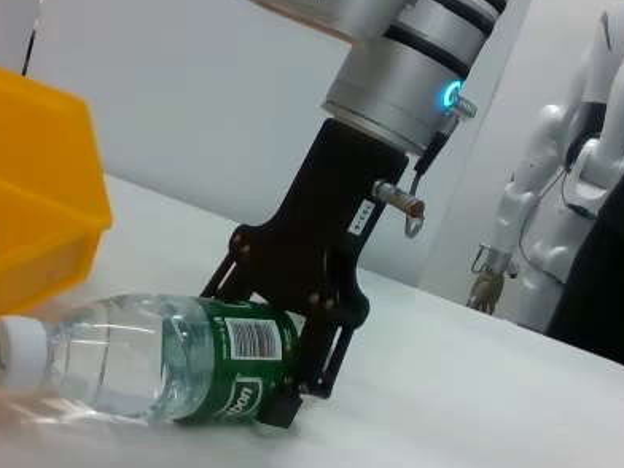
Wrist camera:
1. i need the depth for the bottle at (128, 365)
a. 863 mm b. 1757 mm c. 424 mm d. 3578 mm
c
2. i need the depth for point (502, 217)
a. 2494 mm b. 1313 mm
a
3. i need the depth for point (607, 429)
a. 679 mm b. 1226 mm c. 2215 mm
a
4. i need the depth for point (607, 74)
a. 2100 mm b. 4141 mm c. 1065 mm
a
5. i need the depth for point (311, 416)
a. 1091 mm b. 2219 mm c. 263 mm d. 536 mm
d
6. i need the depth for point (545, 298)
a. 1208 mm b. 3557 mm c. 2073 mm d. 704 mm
c
